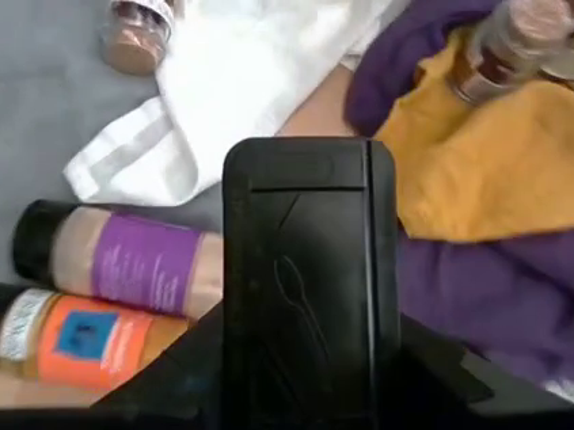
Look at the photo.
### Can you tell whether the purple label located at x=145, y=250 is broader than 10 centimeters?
no

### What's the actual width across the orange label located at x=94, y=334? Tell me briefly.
4.9 centimeters or so.

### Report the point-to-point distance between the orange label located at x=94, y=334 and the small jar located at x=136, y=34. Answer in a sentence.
My estimate is 16.6 centimeters.

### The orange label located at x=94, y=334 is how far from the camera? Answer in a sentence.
It's about 21.6 centimeters away.

